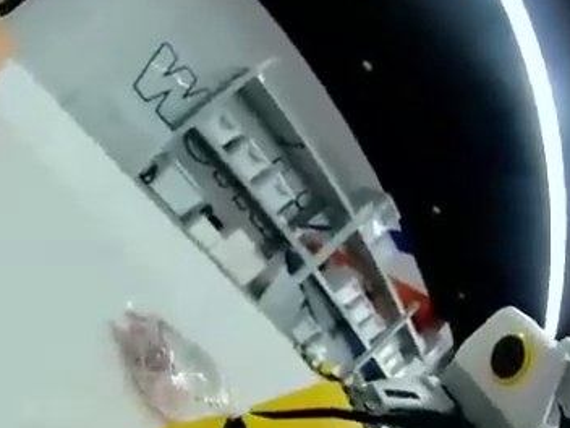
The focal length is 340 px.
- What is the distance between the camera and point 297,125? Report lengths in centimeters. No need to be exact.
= 264
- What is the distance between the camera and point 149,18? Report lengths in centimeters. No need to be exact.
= 231
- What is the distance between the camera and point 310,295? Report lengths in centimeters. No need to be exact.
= 370
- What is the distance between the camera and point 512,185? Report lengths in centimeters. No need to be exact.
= 256
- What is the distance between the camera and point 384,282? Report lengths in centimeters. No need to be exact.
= 371
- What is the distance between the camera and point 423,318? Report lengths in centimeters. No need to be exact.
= 476
